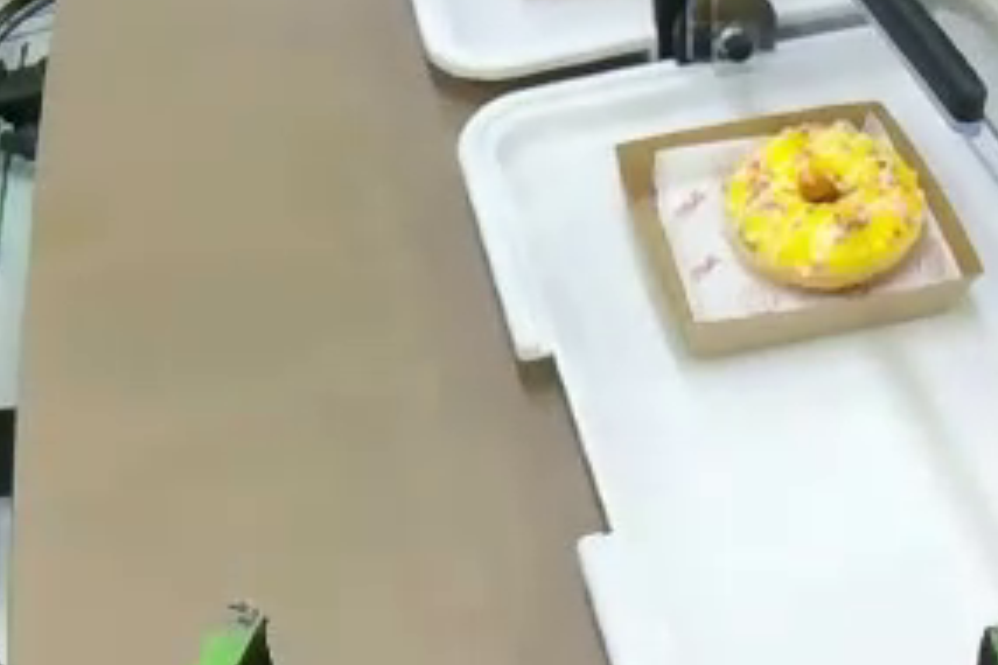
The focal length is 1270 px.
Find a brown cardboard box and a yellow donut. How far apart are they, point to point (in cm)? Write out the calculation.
Brown cardboard box: at (849, 309), depth ≈ 55.7 cm
Yellow donut: at (824, 204), depth ≈ 57.7 cm
Offset in the image plane ≈ 4.9 cm
Depth offset = 57.7 − 55.7 = 2.0 cm
Distance = √(offset in the image plane² + depth offset²) = √(4.9² + 2.0²) = 5.3 cm
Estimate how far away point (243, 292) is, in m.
0.620
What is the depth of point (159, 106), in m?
0.737
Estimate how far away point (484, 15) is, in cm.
75.1
